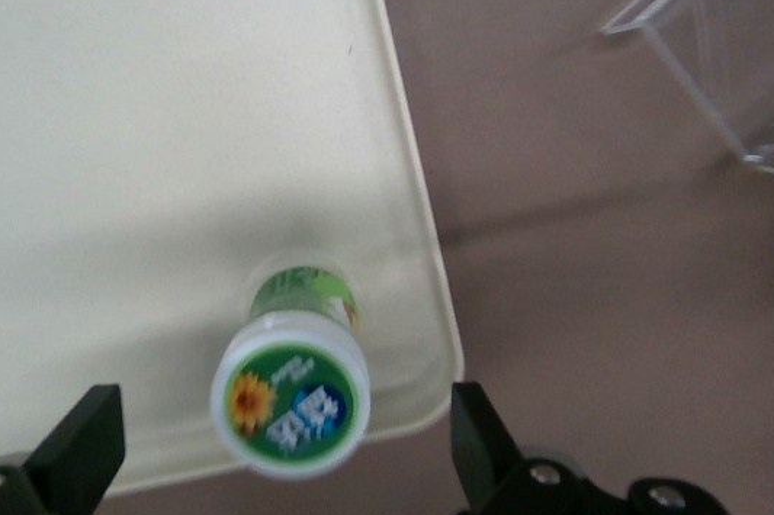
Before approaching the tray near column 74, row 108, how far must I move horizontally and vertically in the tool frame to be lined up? left: 4.3 inches and up: 3.2 inches
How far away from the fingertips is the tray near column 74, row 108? 7.1 inches
